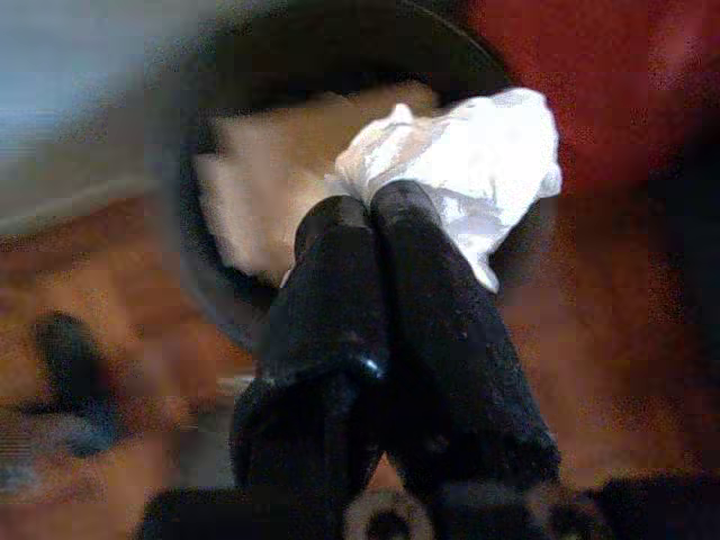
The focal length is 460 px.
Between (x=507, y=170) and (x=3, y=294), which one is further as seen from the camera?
(x=3, y=294)

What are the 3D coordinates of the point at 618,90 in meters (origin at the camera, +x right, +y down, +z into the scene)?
(0.213, -0.141, 0.362)

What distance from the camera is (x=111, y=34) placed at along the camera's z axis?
0.907 feet

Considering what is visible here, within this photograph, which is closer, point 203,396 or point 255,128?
point 255,128

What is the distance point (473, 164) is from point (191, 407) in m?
0.592

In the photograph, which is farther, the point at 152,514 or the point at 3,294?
the point at 3,294

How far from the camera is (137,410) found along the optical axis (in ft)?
1.955

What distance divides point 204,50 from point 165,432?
491 mm

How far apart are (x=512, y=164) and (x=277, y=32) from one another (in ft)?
0.933

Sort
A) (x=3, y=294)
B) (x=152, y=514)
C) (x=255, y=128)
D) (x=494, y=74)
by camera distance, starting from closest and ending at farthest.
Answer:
(x=152, y=514), (x=494, y=74), (x=255, y=128), (x=3, y=294)

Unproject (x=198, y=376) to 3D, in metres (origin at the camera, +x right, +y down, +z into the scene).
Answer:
(-0.210, 0.149, 0.599)

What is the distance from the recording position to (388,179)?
0.095 metres

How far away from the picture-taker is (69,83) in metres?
0.311

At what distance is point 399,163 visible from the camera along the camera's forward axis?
99 mm

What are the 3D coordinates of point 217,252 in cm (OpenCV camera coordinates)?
(-11.9, -1.1, 38.7)

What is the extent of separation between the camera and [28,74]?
284mm

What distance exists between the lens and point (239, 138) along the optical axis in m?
0.408

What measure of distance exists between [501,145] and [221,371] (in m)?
0.559

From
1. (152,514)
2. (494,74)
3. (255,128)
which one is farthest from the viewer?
(255,128)

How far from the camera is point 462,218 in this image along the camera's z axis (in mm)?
111

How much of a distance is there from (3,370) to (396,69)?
604 mm

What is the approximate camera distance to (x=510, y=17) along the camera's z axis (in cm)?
31.0

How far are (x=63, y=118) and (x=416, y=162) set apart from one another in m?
0.365
